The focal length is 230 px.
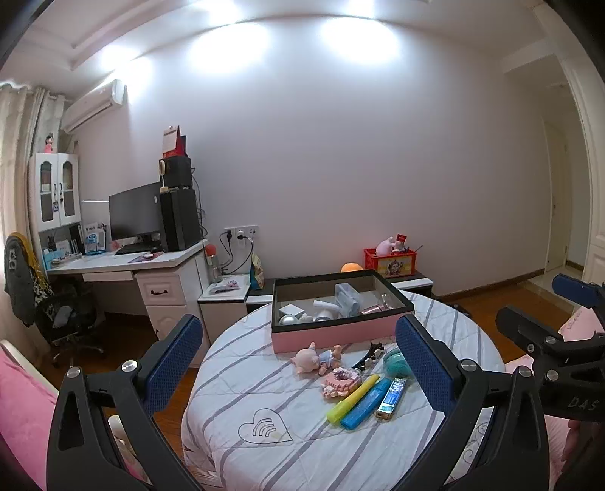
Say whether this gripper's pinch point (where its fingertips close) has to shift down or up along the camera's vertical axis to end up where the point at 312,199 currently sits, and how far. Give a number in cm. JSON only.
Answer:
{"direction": "up", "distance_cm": 36.6}

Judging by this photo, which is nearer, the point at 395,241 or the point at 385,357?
the point at 385,357

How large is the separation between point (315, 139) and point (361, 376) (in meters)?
1.478

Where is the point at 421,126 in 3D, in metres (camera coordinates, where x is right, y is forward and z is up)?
(0.967, 1.433, 0.942)

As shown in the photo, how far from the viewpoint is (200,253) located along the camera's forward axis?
1.420 metres

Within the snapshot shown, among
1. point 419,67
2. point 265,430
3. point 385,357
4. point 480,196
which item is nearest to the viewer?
point 265,430

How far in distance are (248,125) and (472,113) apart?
194.6 cm

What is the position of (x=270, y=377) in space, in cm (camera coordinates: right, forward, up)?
(-4.2, 33.2, -20.7)

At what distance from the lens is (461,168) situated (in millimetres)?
1502

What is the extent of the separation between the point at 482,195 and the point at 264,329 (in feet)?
6.987

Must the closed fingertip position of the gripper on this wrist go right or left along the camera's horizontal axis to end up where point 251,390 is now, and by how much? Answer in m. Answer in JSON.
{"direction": "left", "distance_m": 0.068}

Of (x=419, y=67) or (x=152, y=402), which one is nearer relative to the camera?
(x=152, y=402)

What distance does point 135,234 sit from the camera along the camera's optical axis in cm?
140.0

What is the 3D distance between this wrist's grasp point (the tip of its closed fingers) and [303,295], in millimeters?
491

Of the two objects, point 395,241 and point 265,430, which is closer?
point 265,430

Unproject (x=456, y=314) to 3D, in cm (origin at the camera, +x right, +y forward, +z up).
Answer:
(36.7, 42.7, -15.0)

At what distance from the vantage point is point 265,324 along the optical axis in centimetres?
50.1

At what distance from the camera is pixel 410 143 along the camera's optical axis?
146.5 centimetres

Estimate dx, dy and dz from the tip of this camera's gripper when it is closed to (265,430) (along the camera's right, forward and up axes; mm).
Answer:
(-39, 98, -195)

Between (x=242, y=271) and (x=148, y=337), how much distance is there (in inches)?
40.37

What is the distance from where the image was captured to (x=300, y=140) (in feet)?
4.786

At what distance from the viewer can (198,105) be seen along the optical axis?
4.503 feet

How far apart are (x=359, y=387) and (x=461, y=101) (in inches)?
90.45

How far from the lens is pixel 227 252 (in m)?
1.600

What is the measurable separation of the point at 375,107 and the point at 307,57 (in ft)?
2.101

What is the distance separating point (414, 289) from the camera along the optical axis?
130.7 cm

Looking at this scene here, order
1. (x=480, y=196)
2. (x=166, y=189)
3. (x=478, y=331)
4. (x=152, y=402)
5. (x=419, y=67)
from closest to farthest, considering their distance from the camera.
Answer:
(x=152, y=402), (x=478, y=331), (x=166, y=189), (x=419, y=67), (x=480, y=196)
